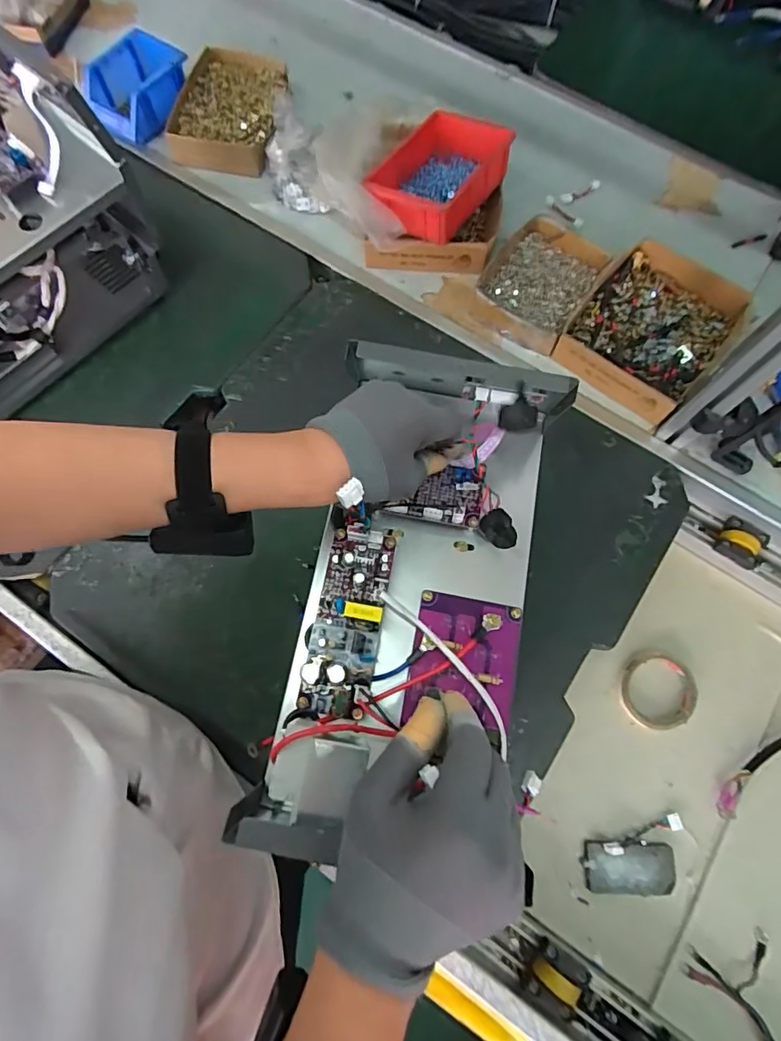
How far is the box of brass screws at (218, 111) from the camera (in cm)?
83.8
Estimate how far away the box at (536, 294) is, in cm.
75.6
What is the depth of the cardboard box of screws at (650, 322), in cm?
73.2
